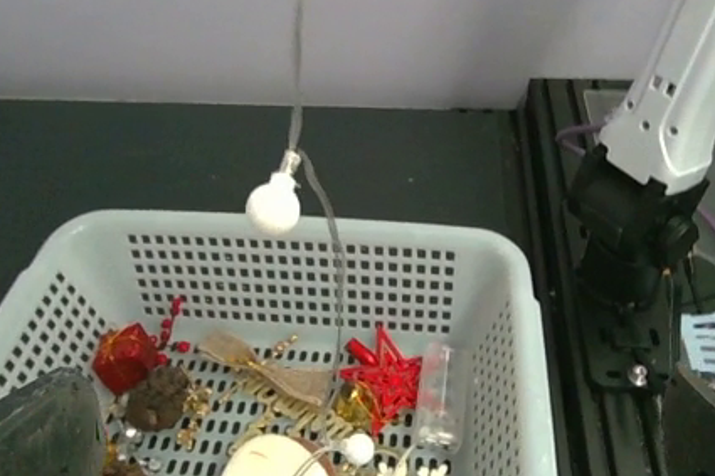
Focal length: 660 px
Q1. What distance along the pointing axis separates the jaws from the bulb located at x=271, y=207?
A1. 9 centimeters

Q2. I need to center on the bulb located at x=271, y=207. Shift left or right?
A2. Left

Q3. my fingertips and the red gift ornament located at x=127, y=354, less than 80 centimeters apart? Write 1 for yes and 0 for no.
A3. 1

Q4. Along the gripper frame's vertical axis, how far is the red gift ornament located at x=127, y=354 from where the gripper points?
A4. Down 25 centimeters

